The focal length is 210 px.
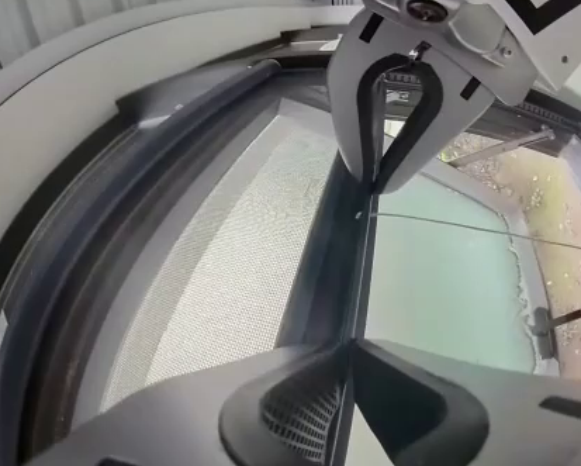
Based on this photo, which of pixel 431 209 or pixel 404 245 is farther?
pixel 431 209

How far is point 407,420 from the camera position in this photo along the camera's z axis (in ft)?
0.17

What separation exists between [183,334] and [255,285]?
111 millimetres

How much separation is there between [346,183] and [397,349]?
11.2 centimetres

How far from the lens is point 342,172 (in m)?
0.15

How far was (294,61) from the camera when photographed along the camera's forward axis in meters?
0.43

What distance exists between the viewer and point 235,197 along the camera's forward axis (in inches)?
14.23

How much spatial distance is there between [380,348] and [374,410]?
29 mm

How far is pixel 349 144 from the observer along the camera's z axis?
0.13 meters

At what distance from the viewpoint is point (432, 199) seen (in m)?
0.43

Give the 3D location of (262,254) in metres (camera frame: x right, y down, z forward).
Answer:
(-0.041, 0.031, 0.316)

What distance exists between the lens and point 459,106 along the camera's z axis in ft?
0.28

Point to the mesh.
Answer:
[221,261]

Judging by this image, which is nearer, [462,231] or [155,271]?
[155,271]

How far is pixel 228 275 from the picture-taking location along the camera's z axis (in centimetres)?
29.4

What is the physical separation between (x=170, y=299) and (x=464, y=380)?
1.011 ft

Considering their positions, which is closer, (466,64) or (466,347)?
(466,64)

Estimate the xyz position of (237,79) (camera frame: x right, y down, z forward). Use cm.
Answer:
(-11.1, -28.2, 35.7)
